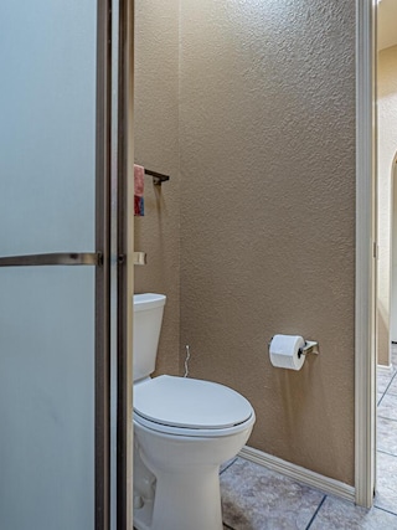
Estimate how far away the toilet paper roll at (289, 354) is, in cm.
137.8
